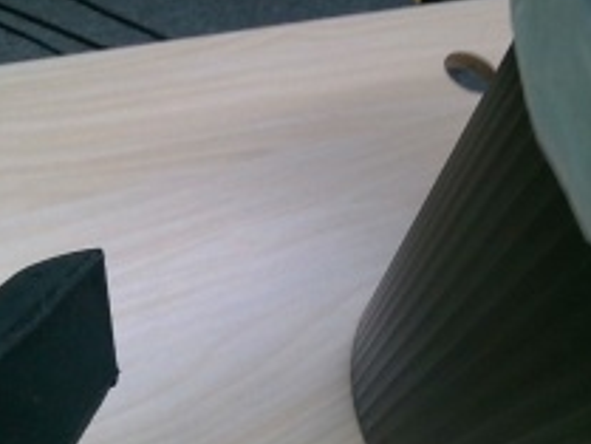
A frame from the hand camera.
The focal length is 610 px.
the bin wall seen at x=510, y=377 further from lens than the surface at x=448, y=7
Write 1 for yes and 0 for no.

0

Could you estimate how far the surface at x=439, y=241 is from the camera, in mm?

221 mm

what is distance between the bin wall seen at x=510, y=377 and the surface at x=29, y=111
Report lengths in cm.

33 cm

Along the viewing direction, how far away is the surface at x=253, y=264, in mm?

367 mm

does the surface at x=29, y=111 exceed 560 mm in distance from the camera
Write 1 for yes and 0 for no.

0

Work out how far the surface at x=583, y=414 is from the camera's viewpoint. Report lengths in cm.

17 cm

